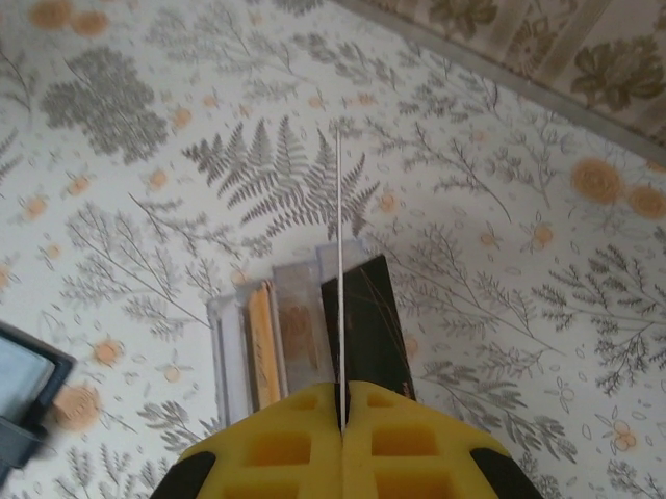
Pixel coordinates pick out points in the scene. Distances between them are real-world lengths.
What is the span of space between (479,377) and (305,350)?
11.9 centimetres

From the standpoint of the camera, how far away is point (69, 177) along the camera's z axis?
0.318 m

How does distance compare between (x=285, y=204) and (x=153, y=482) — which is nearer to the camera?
(x=153, y=482)

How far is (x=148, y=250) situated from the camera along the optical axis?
0.299 m

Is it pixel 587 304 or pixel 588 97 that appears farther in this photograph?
pixel 588 97

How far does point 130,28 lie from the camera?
0.366m

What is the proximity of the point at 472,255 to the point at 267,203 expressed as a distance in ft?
0.517

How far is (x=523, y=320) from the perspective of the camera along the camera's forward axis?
0.281 meters

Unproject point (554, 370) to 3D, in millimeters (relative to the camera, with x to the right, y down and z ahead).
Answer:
(146, 82, 270)

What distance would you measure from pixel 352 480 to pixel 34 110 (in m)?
0.410

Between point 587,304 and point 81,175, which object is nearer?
point 587,304

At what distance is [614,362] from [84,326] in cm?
36.5

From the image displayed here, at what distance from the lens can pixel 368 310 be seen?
0.180 m

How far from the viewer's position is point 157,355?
0.276 meters

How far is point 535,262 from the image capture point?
11.58 inches

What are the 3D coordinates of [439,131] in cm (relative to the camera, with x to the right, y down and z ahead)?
(8.4, -9.6, 32.9)

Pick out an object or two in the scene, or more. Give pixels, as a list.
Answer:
- thin card (339, 250)

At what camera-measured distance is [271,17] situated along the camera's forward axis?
1.208ft
